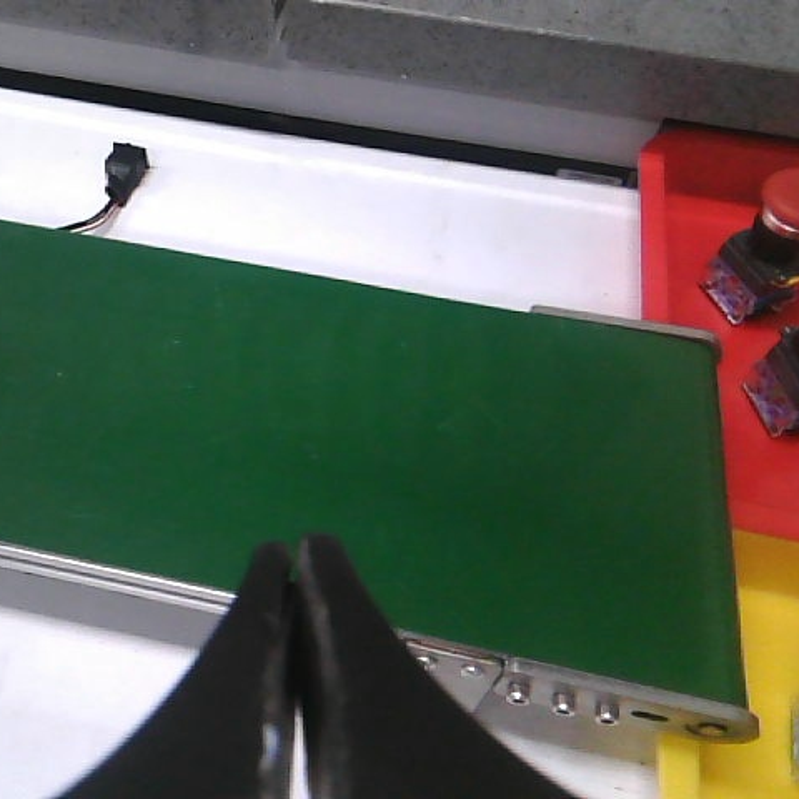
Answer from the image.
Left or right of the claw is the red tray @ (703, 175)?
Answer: Right.
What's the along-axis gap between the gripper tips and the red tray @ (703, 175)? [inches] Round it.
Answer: Around 15 inches.
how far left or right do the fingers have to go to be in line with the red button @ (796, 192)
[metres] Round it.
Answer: Right by 0.23 metres.
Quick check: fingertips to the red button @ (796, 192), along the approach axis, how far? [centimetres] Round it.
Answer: Around 29 centimetres.
